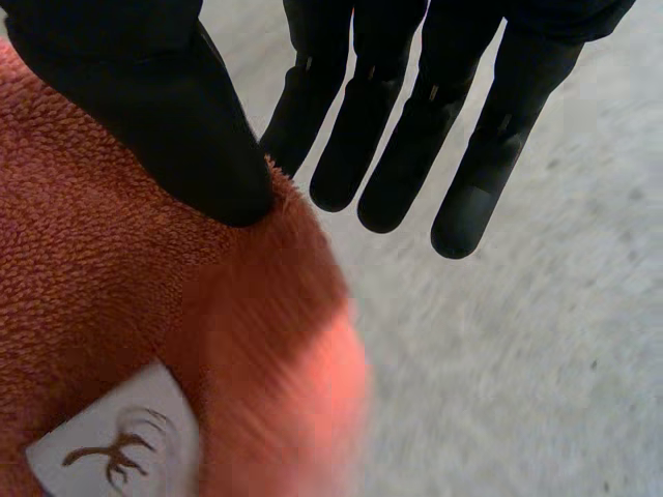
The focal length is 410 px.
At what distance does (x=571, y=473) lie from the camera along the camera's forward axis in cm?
45.4

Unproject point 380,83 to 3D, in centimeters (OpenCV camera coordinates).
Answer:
(1.7, -5.2, 13.0)

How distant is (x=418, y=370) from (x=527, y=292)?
0.534 feet

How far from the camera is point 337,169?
133 mm

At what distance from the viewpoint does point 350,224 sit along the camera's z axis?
50.8cm

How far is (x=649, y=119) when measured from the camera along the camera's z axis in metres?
0.521

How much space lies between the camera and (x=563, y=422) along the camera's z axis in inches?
18.24

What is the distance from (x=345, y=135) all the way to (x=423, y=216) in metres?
0.392

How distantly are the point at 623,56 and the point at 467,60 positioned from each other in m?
0.582

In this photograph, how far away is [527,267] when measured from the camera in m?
0.495

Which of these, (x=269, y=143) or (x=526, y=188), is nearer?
(x=269, y=143)

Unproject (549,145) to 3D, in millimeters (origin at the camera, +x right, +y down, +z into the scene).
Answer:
(285, -128, 520)

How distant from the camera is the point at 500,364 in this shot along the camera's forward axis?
0.477m

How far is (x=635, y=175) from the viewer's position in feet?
1.671

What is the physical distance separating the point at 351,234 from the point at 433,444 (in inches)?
10.32

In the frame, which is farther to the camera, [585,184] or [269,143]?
[585,184]
